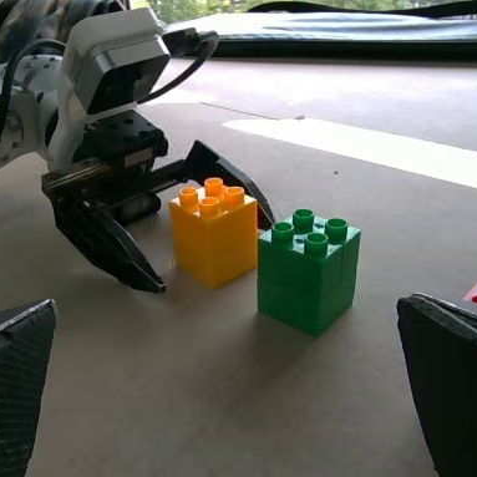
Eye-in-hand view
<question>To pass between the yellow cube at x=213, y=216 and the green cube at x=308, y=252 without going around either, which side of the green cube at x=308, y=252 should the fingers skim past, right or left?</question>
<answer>Left</answer>
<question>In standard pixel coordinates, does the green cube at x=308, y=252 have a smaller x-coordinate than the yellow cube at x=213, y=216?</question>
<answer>No</answer>
